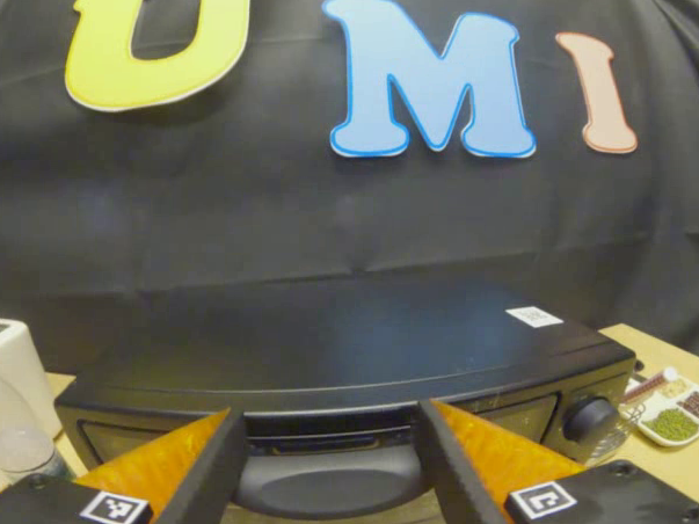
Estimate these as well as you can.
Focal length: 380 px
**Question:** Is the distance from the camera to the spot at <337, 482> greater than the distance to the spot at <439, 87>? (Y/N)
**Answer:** N

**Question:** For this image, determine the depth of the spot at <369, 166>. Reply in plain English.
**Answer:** Relative to the camera, the spot at <369, 166> sits at a depth of 51.0 cm.

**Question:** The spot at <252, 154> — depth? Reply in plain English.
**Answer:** In this image, the depth of the spot at <252, 154> is roughly 47.9 cm.

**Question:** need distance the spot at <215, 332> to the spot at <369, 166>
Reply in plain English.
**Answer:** The estimated distance from the spot at <369, 166> to the spot at <215, 332> is 35.5 cm.

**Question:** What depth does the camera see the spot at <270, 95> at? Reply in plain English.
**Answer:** From the lens, the spot at <270, 95> is about 46.8 cm away.

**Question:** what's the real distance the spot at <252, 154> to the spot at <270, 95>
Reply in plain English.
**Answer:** Taking depth into account, the spot at <252, 154> and the spot at <270, 95> are 10.3 cm apart.

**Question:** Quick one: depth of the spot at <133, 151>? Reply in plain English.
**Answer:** The spot at <133, 151> has a depth from the camera of 43.9 cm.

